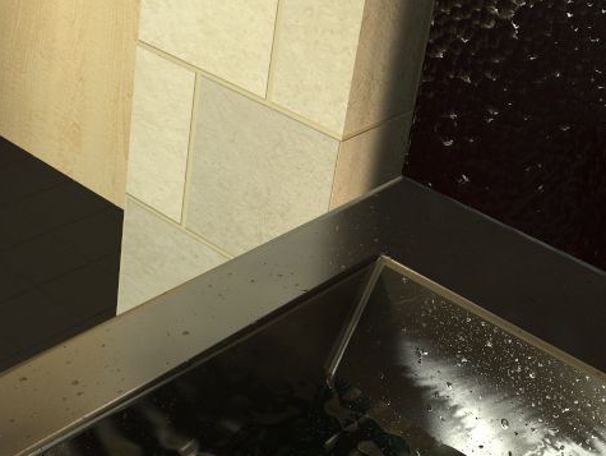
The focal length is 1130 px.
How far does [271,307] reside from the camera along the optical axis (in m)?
1.07

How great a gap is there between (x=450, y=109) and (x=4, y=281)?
1148 millimetres

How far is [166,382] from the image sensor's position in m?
0.96

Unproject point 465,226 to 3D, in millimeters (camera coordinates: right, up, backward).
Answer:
(178, 2, -1260)

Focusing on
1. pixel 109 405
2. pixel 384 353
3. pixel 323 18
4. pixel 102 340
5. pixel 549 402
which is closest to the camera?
pixel 109 405

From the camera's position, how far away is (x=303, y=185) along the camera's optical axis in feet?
5.96

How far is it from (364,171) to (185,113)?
338 millimetres

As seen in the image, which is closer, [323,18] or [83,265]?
[323,18]

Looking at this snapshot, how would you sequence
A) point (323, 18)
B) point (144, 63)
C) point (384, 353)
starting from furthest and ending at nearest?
point (144, 63) → point (323, 18) → point (384, 353)

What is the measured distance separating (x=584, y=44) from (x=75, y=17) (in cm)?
144

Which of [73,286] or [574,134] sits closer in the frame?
[574,134]

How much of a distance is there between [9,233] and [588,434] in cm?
172

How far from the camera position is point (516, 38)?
4.94 feet

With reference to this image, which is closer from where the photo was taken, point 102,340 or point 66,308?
point 102,340

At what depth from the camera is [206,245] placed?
201cm

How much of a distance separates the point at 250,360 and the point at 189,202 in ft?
3.19

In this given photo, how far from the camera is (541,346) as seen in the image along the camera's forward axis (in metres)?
1.09

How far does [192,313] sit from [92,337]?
10cm

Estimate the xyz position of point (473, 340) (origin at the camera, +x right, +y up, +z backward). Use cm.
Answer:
(17, -11, -112)

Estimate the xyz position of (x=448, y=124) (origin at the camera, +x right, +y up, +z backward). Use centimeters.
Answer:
(21, 15, -162)

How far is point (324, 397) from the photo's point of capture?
3.78 ft

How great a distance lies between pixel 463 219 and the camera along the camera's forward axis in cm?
128

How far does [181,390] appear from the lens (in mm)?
989
